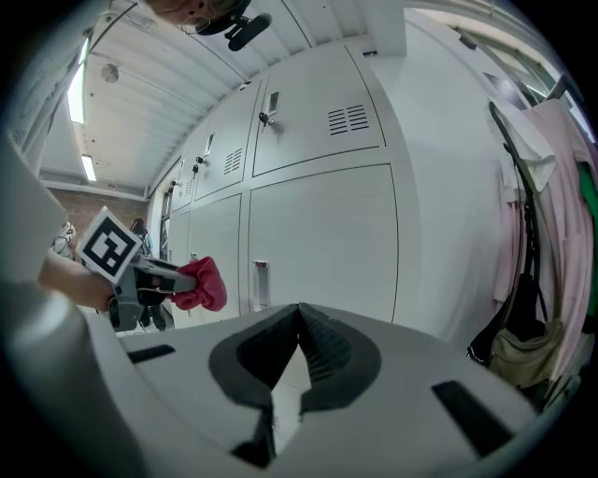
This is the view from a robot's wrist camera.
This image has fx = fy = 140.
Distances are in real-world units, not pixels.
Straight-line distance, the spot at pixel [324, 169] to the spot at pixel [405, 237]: 16 centimetres.
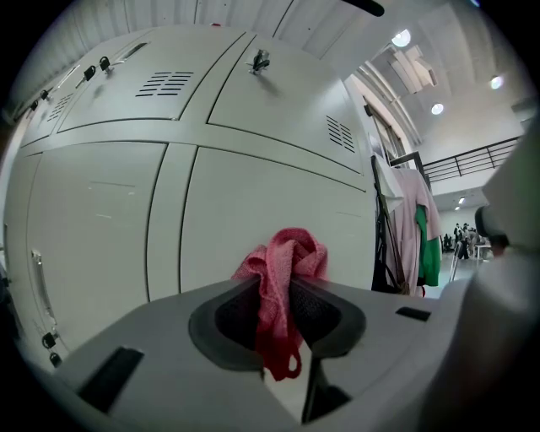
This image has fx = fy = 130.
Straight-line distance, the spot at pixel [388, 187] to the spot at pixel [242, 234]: 89 centimetres.
